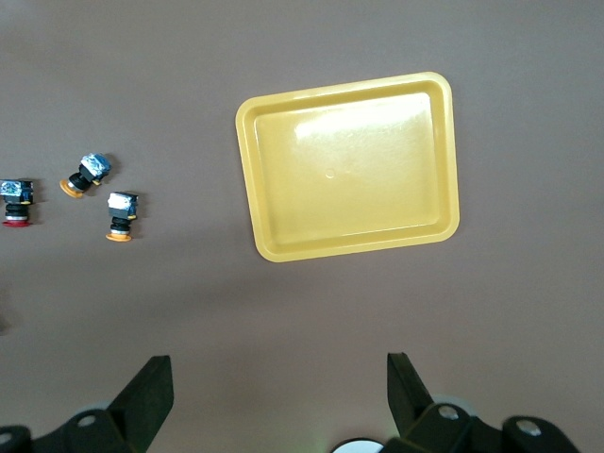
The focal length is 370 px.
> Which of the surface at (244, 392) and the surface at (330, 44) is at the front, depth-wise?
the surface at (330, 44)
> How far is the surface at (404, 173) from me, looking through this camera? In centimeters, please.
60.2 centimetres
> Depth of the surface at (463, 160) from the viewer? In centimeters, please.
59.5 centimetres
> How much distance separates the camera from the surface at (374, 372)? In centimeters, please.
67.1 centimetres
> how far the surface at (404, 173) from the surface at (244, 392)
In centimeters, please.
49.5 centimetres
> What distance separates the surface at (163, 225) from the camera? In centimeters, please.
63.2 centimetres
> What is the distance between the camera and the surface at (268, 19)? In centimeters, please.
56.4 centimetres
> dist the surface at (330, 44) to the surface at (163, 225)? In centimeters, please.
40.6 centimetres
